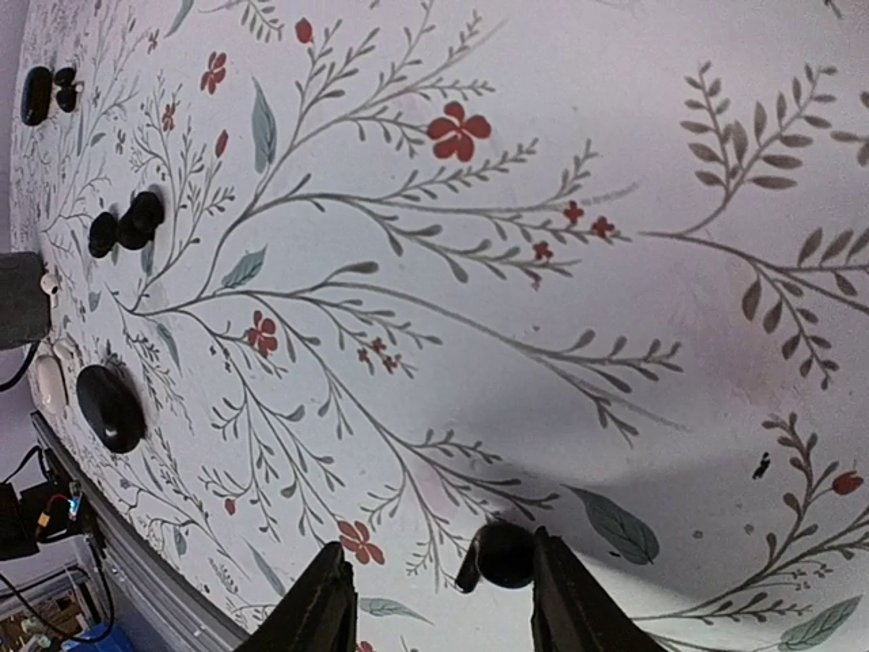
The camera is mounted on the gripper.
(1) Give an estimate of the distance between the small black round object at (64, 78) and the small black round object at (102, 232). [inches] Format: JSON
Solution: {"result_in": 6.3}
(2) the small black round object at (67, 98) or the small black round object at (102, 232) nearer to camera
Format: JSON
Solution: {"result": "small black round object at (102, 232)"}
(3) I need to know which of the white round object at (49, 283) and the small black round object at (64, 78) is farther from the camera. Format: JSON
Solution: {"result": "white round object"}
